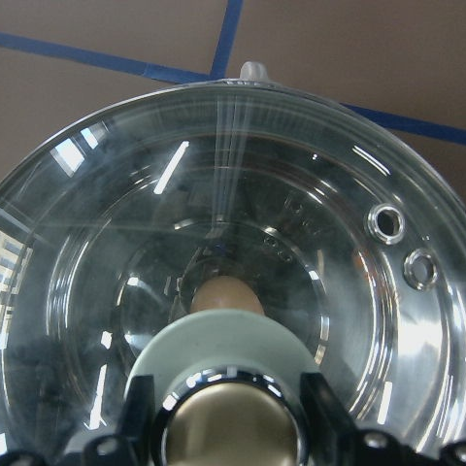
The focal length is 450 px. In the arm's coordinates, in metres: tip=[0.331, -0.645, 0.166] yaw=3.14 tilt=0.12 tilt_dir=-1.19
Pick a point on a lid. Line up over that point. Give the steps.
Lid: at (102, 252)
Where the gripper would land: (226, 398)
Offset right in the image ~ -0.068 m
Offset up in the image ~ 0.050 m
Image right, in the arm's axes = (cos(yaw), sin(yaw)) = (cos(3.14), sin(3.14)) = (-1.000, 0.002)
Image up, in the arm's axes = (-sin(yaw), cos(yaw)) = (-0.002, -1.000)
Move = offset right * image right + offset up * image up = -0.068 * (-1.000, 0.002) + 0.050 * (-0.002, -1.000) = (0.068, -0.050) m
Target = tip + move = (0.331, -0.645) + (0.068, -0.050) = (0.399, -0.695) m
Distance to move = sqrt(0.068**2 + (-0.050)**2) = 0.084 m
Lined up before the move (within 0.02 m)? 0.084 >= 0.02, so no
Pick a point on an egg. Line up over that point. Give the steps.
Egg: at (224, 294)
Where the gripper would land: (226, 398)
Offset right in the image ~ 0.002 m
Offset up in the image ~ 0.024 m
Image right, in the arm's axes = (cos(yaw), sin(yaw)) = (cos(3.14), sin(3.14)) = (-1.000, 0.002)
Image up, in the arm's axes = (-sin(yaw), cos(yaw)) = (-0.002, -1.000)
Move = offset right * image right + offset up * image up = 0.002 * (-1.000, 0.002) + 0.024 * (-0.002, -1.000) = (-0.002, -0.024) m
Target = tip + move = (0.331, -0.645) + (-0.002, -0.024) = (0.329, -0.669) m
Distance to move = sqrt((-0.002)**2 + (-0.024)**2) = 0.024 m
Lined up before the move (within 0.02 m)? 0.024 >= 0.02, so no
